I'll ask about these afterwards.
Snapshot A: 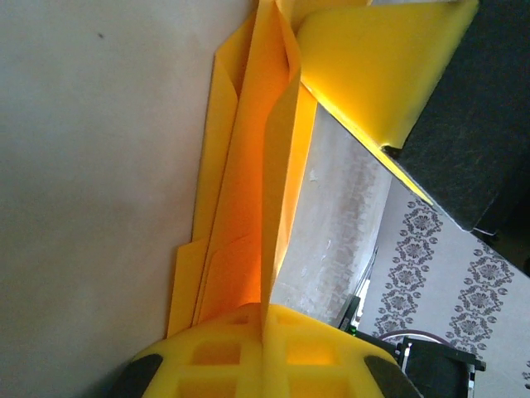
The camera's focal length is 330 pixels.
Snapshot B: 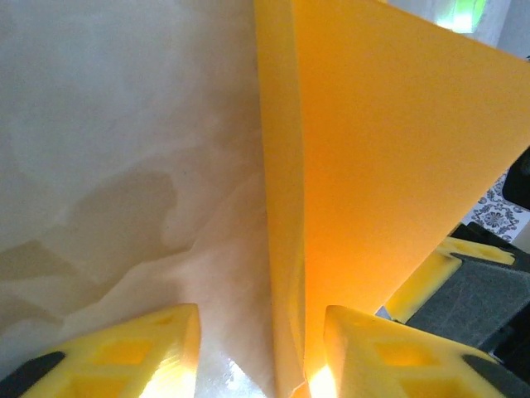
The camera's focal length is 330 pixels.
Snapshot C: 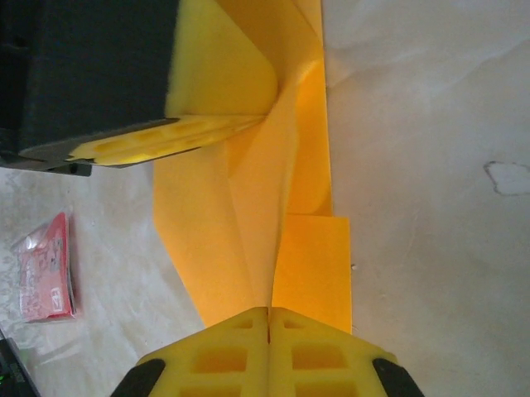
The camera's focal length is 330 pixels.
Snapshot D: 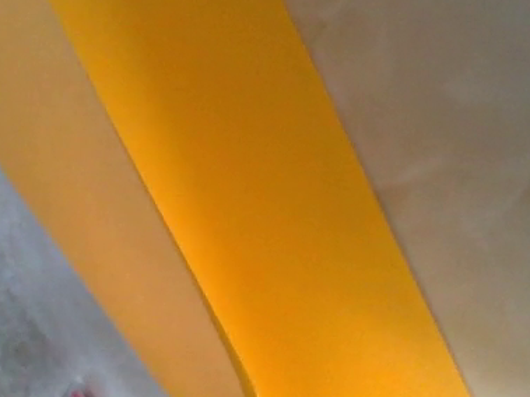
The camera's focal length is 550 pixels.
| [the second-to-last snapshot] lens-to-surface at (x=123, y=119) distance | 8 cm. |
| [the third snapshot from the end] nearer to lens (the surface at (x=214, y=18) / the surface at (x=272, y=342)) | The surface at (x=214, y=18). |
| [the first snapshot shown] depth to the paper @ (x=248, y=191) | 8 cm. |
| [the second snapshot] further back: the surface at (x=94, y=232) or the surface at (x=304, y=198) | The surface at (x=304, y=198). |
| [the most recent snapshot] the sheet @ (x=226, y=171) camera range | 12 cm. |
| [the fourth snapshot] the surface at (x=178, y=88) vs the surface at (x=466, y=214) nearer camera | The surface at (x=466, y=214). |
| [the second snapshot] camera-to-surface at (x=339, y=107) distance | 9 cm. |
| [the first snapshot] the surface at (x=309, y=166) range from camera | 13 cm. |
